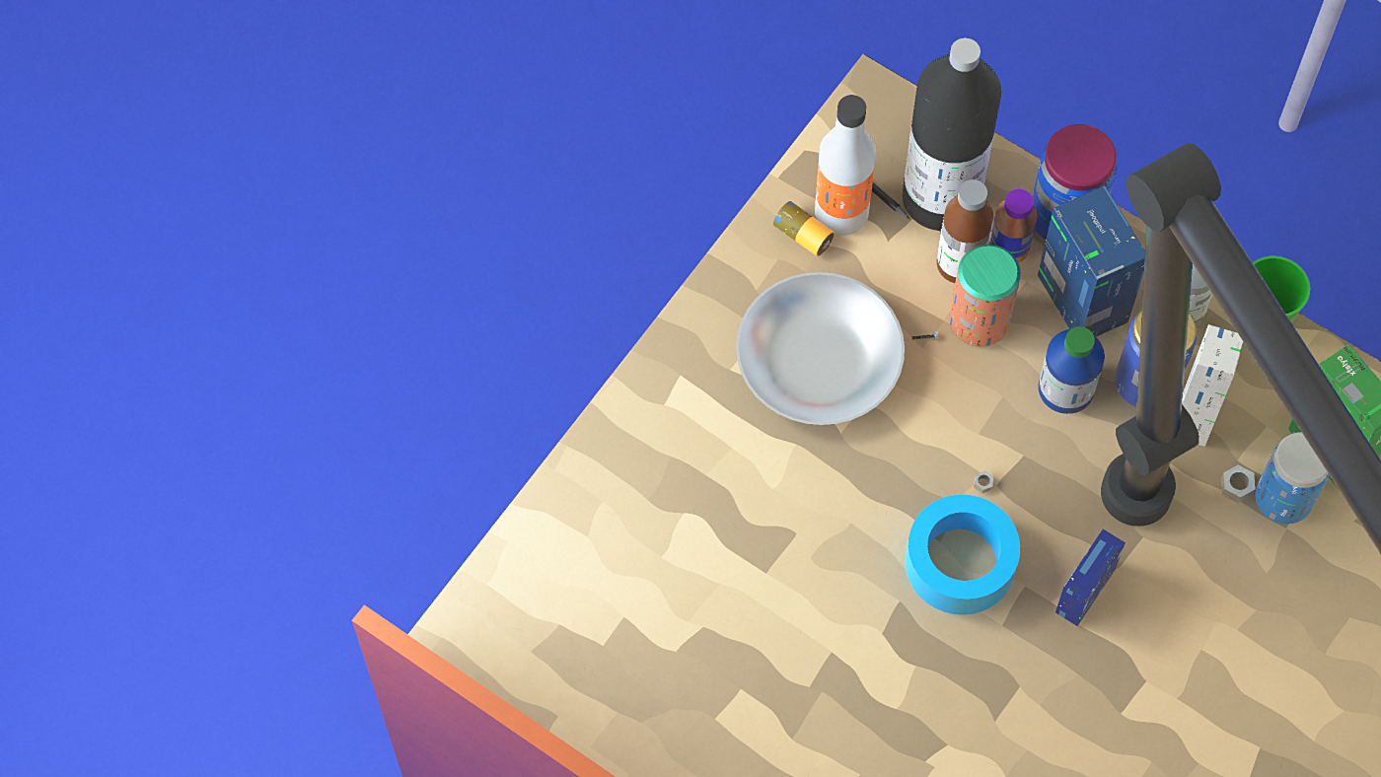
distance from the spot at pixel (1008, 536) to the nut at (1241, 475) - 0.27 m
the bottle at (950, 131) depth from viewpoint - 2.97 m
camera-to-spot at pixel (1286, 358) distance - 2.52 m
